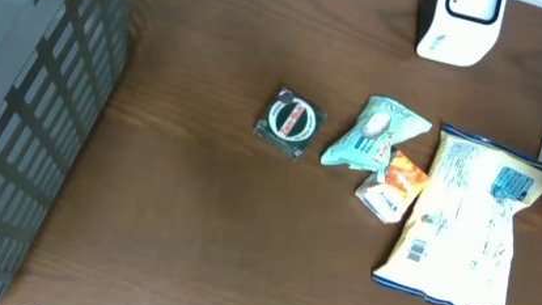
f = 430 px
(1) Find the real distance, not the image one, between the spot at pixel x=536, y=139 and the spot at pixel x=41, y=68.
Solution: Approx. 59.8 centimetres.
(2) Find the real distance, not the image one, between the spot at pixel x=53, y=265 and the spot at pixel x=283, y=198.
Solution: Approx. 25.9 centimetres.
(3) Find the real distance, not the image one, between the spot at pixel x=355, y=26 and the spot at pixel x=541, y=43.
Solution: Approx. 28.3 centimetres.
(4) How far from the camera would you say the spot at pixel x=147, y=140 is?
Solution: Approx. 48.5 centimetres.
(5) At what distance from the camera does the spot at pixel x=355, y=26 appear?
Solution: Approx. 59.2 centimetres.
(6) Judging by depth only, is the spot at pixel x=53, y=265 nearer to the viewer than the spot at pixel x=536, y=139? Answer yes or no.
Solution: Yes.
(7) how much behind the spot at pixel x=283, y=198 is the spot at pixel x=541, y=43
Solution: Approx. 15.1 centimetres.
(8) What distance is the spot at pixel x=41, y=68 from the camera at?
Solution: Approx. 25.4 centimetres.
